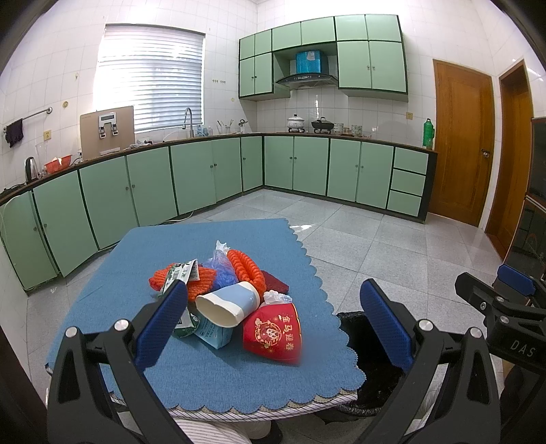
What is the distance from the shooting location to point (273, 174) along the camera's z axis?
9.156 feet

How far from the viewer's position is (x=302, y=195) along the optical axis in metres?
2.668

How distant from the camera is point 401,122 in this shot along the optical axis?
205.8 centimetres

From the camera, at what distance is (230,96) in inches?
103.62

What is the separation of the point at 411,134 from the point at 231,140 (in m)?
2.209

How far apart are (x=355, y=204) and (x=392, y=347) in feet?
7.862

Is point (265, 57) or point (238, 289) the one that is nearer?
point (238, 289)

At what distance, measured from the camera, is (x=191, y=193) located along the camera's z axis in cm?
197.2

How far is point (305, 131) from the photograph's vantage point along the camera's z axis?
2680 millimetres

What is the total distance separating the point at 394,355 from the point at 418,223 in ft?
7.826

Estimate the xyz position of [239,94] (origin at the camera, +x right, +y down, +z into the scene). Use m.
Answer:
(-0.552, -1.971, 2.739)

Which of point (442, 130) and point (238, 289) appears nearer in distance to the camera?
point (238, 289)

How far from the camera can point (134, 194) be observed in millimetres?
1472

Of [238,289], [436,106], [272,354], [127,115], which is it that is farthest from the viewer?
[436,106]

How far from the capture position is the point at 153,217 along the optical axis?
1685mm

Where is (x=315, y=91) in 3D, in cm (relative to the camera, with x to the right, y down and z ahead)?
(57.3, -187.9, 252.2)

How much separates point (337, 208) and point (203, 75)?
2.426 metres

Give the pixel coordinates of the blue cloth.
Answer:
[102, 307]
